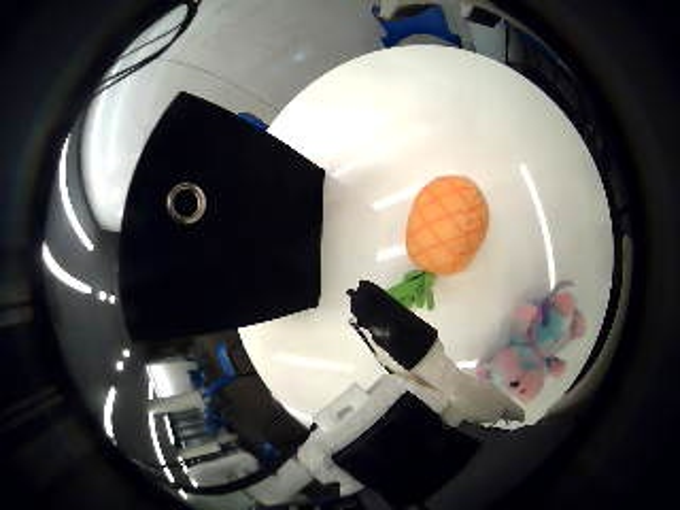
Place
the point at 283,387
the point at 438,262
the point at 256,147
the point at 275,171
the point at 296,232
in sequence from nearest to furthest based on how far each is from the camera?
the point at 438,262 → the point at 256,147 → the point at 275,171 → the point at 296,232 → the point at 283,387

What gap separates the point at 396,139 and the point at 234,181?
252 millimetres

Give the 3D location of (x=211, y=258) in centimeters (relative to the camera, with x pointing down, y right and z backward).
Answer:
(0.9, -13.2, -13.9)

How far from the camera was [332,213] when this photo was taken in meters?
0.285

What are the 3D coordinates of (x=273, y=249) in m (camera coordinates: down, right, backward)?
(-0.001, -0.088, -0.206)

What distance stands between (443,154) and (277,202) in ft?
0.826

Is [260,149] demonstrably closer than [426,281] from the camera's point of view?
No

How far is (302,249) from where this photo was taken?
253mm

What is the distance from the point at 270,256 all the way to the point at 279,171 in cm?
12.4

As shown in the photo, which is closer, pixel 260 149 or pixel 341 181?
pixel 260 149

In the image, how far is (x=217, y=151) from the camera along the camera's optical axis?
0.433ft

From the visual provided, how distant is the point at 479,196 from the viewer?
0.101 m

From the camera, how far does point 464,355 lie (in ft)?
0.487

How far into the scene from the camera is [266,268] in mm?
198

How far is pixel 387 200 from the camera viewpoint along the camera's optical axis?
0.752 ft

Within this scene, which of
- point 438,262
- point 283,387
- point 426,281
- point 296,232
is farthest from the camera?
point 283,387

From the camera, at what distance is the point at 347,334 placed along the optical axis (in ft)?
0.821

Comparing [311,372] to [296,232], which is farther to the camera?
[311,372]

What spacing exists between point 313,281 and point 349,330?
0.104 metres

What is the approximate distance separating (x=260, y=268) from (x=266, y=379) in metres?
0.438

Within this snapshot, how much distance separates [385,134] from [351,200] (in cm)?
13.6

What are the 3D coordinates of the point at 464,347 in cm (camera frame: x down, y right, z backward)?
(12.8, 16.6, -15.1)

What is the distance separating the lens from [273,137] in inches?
7.59
